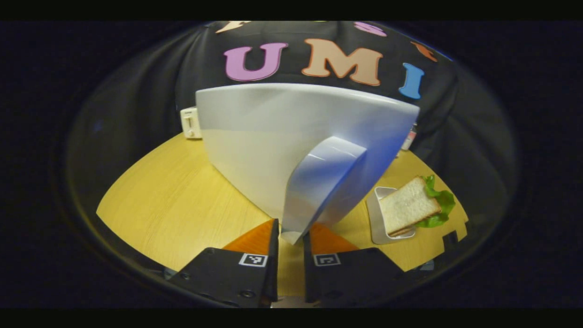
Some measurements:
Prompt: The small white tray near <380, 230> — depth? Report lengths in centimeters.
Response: 19.1 cm or so.

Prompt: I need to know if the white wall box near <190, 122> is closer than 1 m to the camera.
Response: yes

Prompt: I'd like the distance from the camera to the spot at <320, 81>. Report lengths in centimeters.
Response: Somewhere near 58.1 cm.

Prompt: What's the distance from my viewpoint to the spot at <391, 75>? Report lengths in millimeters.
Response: Roughly 461 mm from the viewpoint.

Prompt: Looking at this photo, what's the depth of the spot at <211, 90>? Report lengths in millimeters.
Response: Approximately 164 mm.

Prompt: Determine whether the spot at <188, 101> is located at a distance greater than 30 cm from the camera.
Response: yes

